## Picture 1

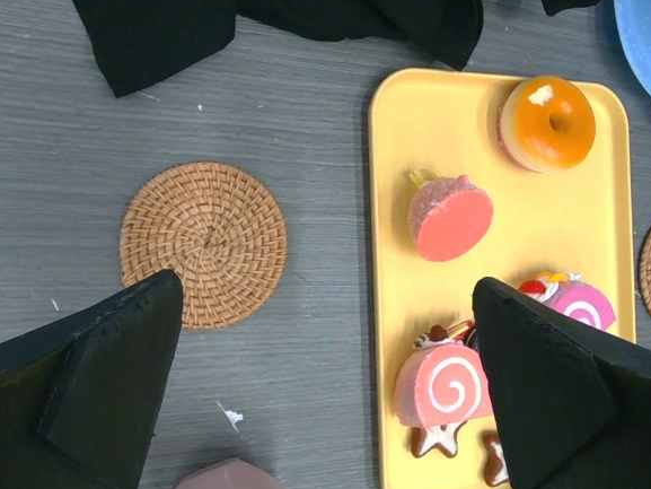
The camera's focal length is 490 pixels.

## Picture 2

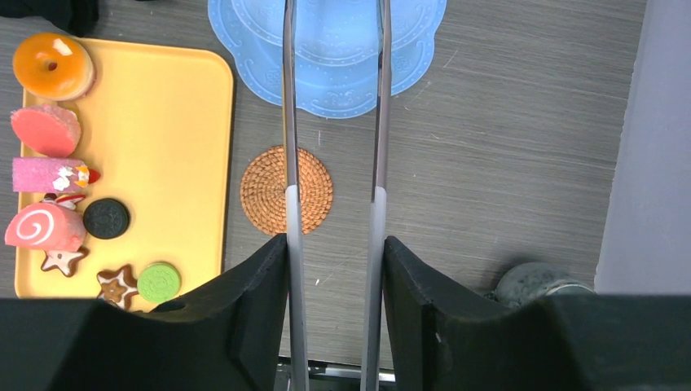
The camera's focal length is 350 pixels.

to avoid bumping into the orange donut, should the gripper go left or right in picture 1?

Left.

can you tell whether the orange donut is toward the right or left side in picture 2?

Left.

